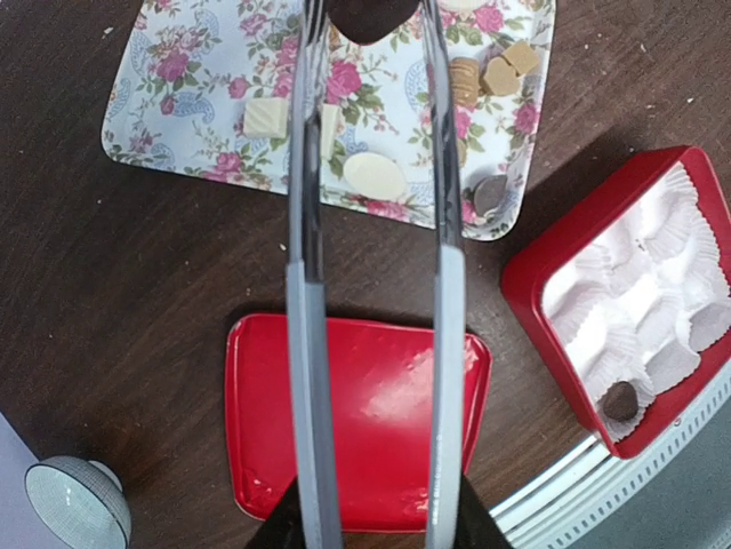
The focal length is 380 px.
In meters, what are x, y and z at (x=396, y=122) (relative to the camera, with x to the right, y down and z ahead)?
(0.014, -0.106, 0.237)

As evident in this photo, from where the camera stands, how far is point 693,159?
20.9cm

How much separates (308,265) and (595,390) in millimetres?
284

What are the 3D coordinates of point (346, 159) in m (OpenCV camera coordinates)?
(-0.019, -0.081, 0.239)

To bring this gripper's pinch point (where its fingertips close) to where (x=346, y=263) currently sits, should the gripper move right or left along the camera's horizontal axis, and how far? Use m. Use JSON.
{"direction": "left", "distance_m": 0.020}

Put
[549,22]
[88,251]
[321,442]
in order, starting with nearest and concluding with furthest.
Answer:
[321,442] → [549,22] → [88,251]

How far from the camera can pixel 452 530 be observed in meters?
0.061

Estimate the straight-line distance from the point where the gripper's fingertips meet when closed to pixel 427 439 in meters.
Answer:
0.204

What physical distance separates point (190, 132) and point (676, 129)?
395mm

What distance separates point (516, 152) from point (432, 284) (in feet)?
0.355

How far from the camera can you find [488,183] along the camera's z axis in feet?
0.773

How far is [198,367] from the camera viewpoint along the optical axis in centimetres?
26.3

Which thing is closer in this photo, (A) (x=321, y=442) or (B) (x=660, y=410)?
(A) (x=321, y=442)

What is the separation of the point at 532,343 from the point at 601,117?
0.186 metres

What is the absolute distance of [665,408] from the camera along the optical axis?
24.8 cm

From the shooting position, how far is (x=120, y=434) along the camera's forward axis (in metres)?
0.270

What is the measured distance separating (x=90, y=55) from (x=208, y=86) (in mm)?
125

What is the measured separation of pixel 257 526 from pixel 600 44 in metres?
0.509

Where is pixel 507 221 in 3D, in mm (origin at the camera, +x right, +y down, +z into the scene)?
(87, -42, 240)

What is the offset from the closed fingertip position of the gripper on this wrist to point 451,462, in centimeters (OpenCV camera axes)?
(1.2, -2.3, -3.3)

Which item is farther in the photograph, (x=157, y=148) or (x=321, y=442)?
(x=157, y=148)

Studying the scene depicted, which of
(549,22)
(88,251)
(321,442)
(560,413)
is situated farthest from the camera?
(560,413)

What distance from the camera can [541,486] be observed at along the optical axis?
0.988 ft

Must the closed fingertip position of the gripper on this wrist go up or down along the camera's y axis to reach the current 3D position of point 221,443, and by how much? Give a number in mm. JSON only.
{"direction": "down", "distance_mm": 73}

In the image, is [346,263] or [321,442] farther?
[346,263]

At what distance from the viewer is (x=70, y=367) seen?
0.257m

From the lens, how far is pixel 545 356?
25.8 centimetres
